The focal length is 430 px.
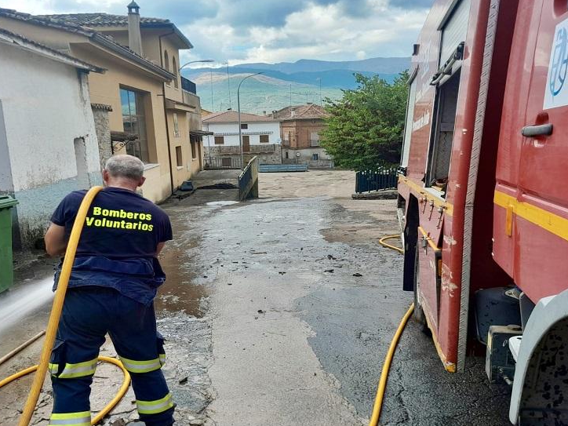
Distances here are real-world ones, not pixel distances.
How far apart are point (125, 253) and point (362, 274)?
4.23 metres

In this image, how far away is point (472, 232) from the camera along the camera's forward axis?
2.15 meters

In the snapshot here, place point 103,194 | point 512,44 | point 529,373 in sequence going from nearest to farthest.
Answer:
1. point 529,373
2. point 512,44
3. point 103,194

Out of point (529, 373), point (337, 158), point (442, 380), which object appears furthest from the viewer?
point (337, 158)

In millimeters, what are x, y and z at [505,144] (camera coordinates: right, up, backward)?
(948, 294, -1903)

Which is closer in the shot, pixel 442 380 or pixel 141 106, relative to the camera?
pixel 442 380

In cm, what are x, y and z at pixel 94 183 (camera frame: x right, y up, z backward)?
(-440, 69, -968)

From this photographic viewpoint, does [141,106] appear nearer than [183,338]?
No

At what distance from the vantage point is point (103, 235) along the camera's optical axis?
2225 mm

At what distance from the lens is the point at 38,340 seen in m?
3.81

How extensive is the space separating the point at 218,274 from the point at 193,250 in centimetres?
167

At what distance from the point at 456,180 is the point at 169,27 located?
66.9 ft

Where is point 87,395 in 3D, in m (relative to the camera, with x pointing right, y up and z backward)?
(-1.05, -0.97, -2.22)

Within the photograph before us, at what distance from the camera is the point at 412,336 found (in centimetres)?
393

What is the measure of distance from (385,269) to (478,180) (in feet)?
13.7

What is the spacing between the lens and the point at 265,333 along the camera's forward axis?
4.06m

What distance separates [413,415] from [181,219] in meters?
9.68

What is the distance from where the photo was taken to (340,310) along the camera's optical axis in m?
4.65

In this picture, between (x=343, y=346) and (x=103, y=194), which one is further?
(x=343, y=346)

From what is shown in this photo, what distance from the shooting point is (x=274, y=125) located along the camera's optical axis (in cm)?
5316

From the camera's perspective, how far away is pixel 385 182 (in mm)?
22052

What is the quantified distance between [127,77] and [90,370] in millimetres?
14559

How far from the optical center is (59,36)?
10.6 m
